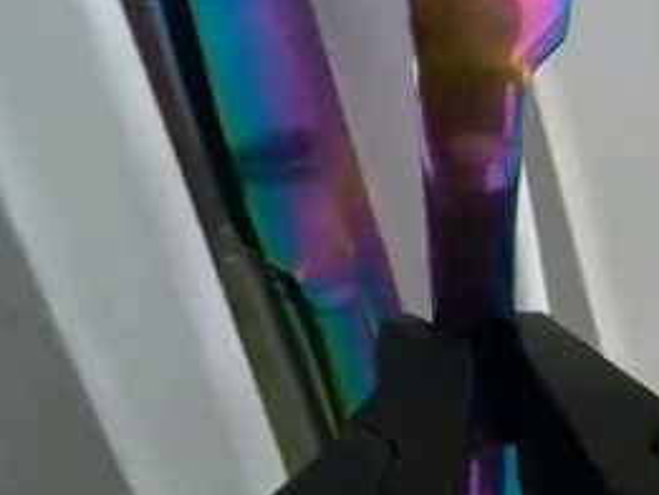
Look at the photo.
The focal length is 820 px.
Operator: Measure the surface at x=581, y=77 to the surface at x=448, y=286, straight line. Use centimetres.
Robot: About 10.5 centimeters
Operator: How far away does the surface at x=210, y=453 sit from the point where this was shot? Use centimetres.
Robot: About 15.8 centimeters
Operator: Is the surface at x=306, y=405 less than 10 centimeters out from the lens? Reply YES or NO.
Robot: NO
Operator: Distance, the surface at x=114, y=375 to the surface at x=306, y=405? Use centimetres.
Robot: About 3.9 centimeters
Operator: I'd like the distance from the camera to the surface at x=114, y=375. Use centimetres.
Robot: About 14.8 centimeters
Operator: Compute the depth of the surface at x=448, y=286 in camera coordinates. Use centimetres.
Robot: About 9.9 centimeters
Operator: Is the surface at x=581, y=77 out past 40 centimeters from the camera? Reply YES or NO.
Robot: NO
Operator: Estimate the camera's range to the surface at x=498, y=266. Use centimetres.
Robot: About 9.8 centimeters
